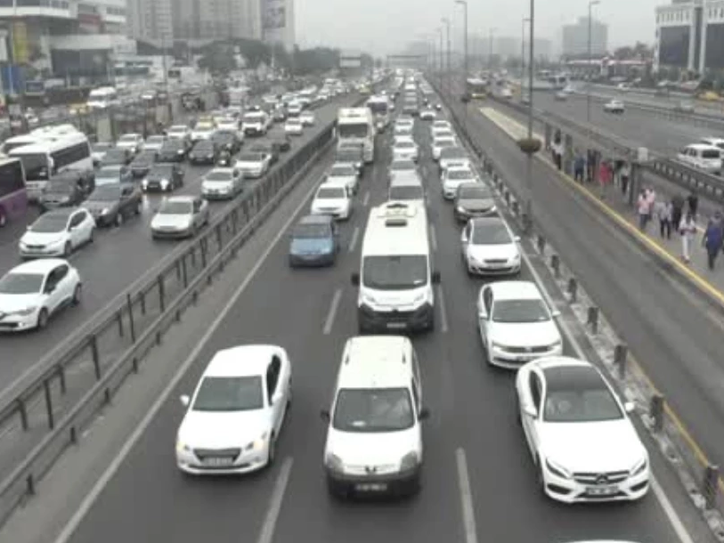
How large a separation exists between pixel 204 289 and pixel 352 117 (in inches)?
1197

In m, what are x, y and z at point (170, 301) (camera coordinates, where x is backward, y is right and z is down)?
(-23.34, -4.96, 0.77)

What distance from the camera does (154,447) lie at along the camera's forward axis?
14640mm

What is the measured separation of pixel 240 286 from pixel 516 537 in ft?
50.7

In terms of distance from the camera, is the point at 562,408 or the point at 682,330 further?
the point at 682,330

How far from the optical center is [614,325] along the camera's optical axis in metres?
20.8

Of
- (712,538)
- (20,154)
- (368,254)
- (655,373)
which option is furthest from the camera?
(20,154)

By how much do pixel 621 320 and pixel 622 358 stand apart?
4.20m

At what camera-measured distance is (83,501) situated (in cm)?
1287

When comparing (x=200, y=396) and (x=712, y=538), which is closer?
(x=712, y=538)

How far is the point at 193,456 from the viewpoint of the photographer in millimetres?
13208

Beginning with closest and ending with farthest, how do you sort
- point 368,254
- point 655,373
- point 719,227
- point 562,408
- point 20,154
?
point 562,408
point 655,373
point 368,254
point 719,227
point 20,154

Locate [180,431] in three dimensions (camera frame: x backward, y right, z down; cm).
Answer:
(-1359, -273, 241)

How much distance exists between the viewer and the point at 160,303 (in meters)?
22.1

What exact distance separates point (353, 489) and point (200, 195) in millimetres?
31421

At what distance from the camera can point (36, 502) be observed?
12.9 m

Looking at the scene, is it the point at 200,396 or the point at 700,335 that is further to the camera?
the point at 700,335

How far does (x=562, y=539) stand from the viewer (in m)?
11.3

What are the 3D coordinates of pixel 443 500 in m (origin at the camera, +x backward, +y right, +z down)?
(-12.53, 1.15, 3.25)

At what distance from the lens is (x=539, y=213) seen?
36911 mm

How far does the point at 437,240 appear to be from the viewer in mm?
31712

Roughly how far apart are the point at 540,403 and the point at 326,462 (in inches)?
134

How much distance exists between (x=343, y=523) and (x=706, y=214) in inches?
1123
